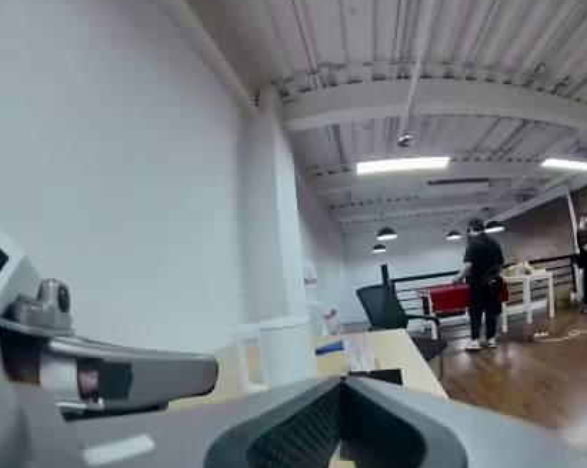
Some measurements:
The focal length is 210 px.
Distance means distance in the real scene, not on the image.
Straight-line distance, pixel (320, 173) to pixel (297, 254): two hundred forty-two centimetres.
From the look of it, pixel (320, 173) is three hundred ninety-seven centimetres from the camera.
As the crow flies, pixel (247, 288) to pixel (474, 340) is two hundred seventy-one centimetres.
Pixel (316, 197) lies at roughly four hundred thirty-seven centimetres from the camera.
